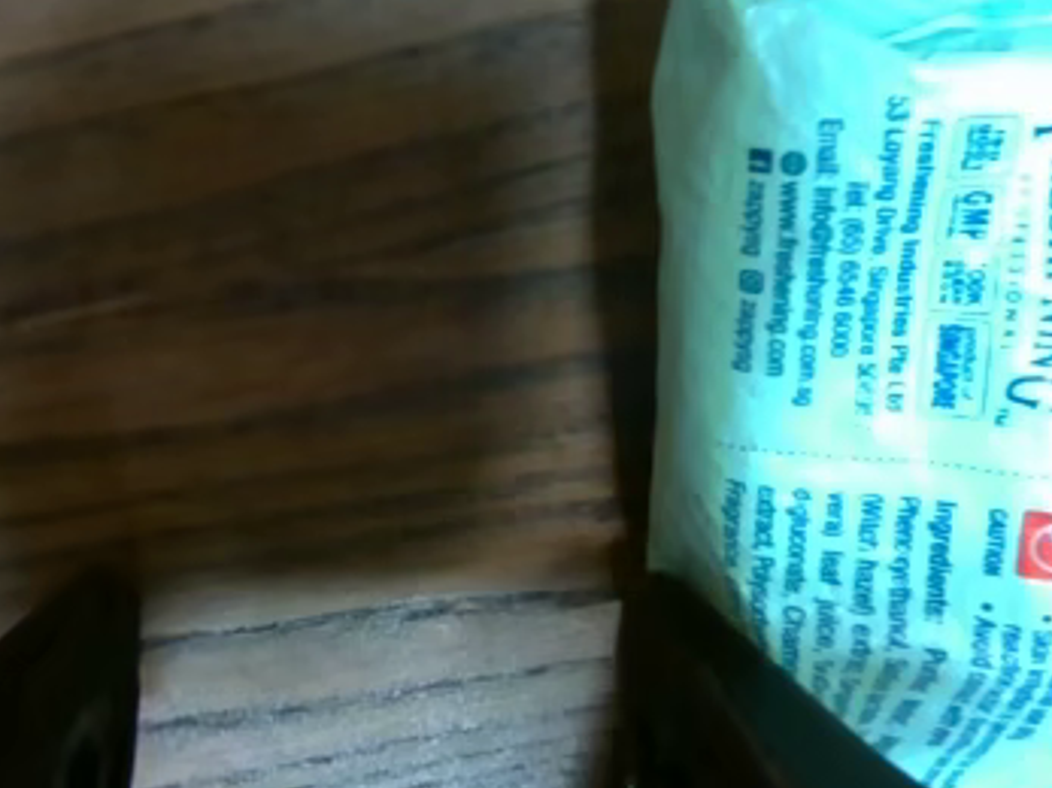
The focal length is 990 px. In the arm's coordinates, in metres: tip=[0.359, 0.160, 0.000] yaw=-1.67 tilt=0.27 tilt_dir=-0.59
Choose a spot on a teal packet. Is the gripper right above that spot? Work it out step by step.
Teal packet: at (1020, 456)
Spot straight below the gripper: (399, 581)
Gap right in the image: about 0.043 m
Gap up in the image: about 0.024 m
Image right, in the arm's axes = (cos(yaw), sin(yaw)) = (cos(-1.67), sin(-1.67)) = (-0.099, -0.995)
Image up, in the arm's axes = (-sin(yaw), cos(yaw)) = (0.995, -0.099)
Move = gap right * image right + gap up * image up = 0.043 * (-0.099, -0.995) + 0.024 * (0.995, -0.099) = (0.020, -0.045) m
Goal = tip + move = (0.359, 0.160) + (0.020, -0.045) = (0.379, 0.115) m
Distance to move = sqrt(0.020^2 + (-0.045)^2) = 0.049 m
Lined up (within 0.02 m)? 0.049 >= 0.02, so no
